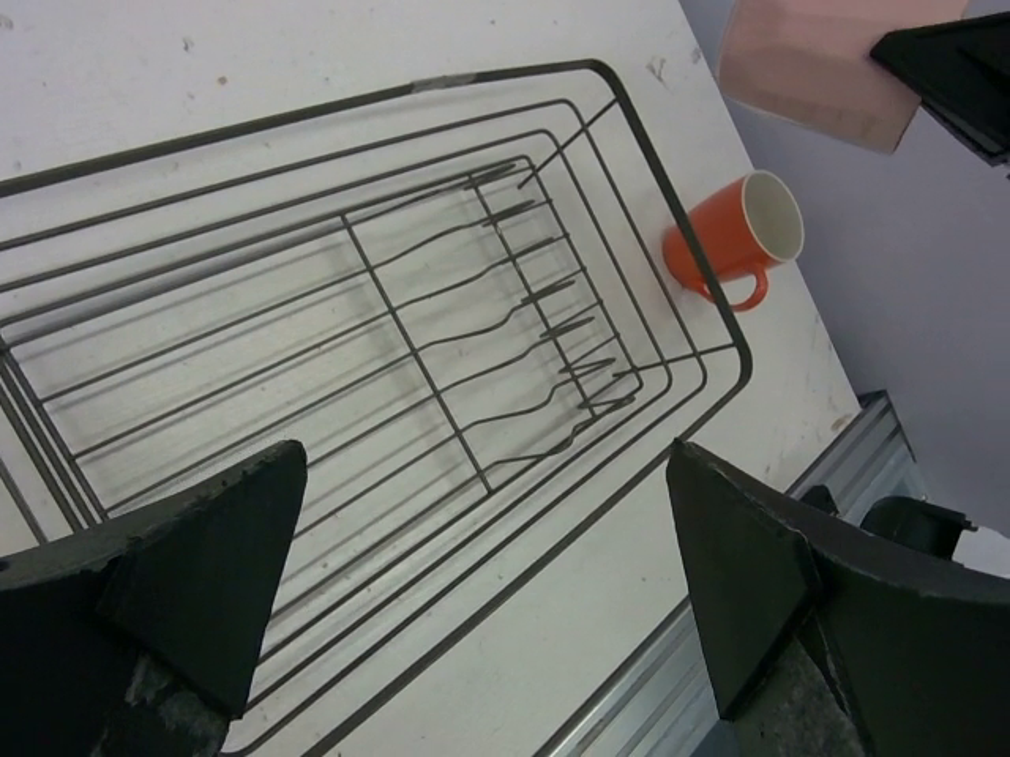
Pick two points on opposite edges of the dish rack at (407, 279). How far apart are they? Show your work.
True size ≈ 37.6 cm
Opposite edges: (300, 110), (434, 660)
Size in pixels = √((434 − 300)² + (660 − 110)²) = 566 px
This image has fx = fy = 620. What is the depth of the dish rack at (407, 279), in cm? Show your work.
Distance = focal length × true size ÷ size in pixels = 620 × 37.6 ÷ 566 = 41.2 cm
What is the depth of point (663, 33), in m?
0.664
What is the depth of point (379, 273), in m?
0.428
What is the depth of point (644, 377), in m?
0.547
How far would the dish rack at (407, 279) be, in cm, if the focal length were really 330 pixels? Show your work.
Distance = focal length × true size ÷ size in pixels = 330 × 37.6 ÷ 566 = 21.9 cm
